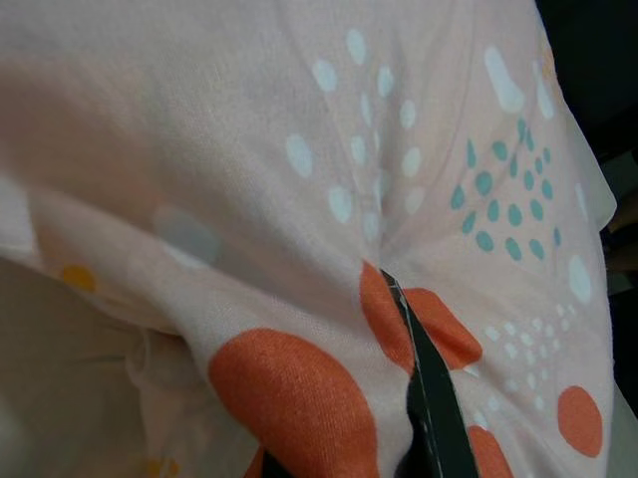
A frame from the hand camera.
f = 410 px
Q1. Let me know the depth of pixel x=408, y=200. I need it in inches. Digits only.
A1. 4

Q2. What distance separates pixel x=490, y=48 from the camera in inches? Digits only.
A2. 5

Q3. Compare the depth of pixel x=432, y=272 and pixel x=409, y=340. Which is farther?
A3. pixel x=432, y=272

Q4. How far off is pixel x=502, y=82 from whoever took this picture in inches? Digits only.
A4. 5

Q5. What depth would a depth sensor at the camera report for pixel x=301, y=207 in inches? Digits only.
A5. 3

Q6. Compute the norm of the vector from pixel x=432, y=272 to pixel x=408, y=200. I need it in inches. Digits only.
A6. 1

